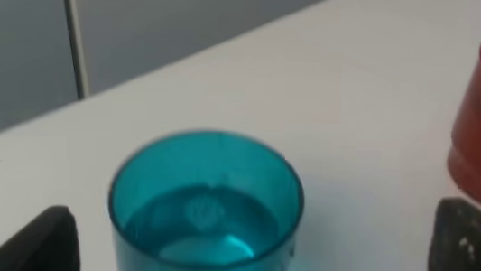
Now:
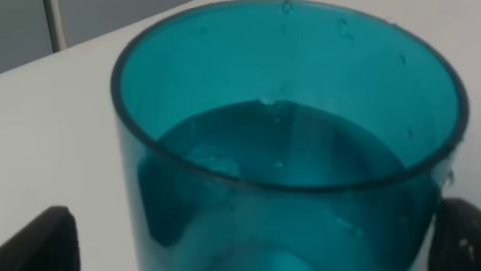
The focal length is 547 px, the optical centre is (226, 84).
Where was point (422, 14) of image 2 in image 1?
[372, 96]
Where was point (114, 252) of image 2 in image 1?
out of view
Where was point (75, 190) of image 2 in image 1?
[89, 242]
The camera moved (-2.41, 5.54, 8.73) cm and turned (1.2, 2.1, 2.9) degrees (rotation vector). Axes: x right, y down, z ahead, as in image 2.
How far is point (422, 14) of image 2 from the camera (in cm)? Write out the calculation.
Same point in image 1: (372, 96)
Lens distortion: small
Without the rotation = (372, 96) rotated by (-1.2, -2.1, -2.9) degrees = (352, 100)
Disparity in y = 100 - 14 = 86 px
Pixels from centre = 100 - 84 = 16 px
Depth = (focal length · move down - pixels from centre · move ahead) / disparity = (547 · 5.54 - 16 · 8.73) / 86 = (3030.38 - 139.68) / 86 = 2890.7 / 86 = 33.6 cm
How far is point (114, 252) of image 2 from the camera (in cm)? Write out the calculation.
Same point in image 1: out of view, so can't triangulate
Depth by eye ≈ 18.2 cm
